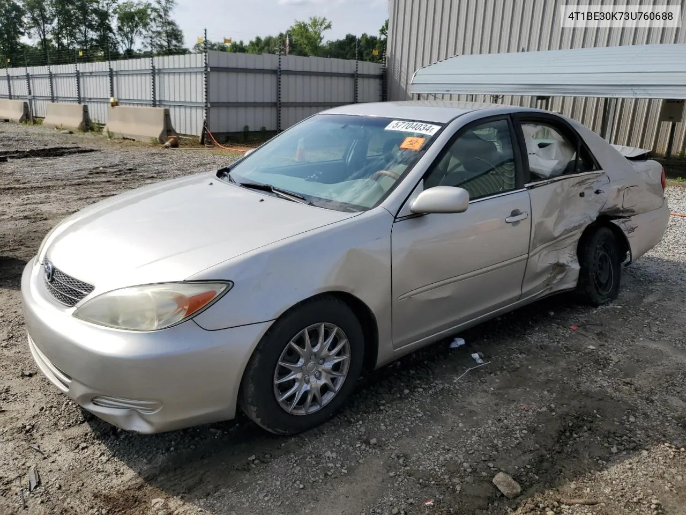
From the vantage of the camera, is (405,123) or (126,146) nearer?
(405,123)

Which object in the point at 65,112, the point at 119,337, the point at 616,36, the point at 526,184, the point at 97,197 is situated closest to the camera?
the point at 119,337

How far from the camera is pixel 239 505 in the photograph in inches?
94.7

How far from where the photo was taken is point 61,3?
2825 inches

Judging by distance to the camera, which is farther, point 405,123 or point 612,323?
point 612,323

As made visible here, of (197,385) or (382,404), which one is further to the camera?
(382,404)

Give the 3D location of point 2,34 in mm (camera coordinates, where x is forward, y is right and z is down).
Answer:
(70062, -41824, -27411)

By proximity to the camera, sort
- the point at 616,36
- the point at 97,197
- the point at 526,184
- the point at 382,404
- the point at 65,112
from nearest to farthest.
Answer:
the point at 382,404, the point at 526,184, the point at 97,197, the point at 616,36, the point at 65,112

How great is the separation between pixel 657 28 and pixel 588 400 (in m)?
13.7

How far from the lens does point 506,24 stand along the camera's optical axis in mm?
16609

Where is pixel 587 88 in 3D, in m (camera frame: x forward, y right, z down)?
(10.54, 4.52, -3.12)

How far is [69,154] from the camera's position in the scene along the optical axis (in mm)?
13227

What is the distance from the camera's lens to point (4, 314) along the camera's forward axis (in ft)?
13.7

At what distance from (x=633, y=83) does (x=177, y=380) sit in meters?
10.1

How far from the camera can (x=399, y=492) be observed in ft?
8.20

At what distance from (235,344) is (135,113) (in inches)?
643

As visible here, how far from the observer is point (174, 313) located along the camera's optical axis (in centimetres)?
241

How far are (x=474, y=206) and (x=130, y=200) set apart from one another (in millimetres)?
2111

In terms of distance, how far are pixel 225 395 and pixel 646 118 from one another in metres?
14.7

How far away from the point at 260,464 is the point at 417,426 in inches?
33.6

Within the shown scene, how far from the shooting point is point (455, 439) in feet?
9.50

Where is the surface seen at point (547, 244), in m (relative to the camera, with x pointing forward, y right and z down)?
(4.02, 1.44, -0.09)

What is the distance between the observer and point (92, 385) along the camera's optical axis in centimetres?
244
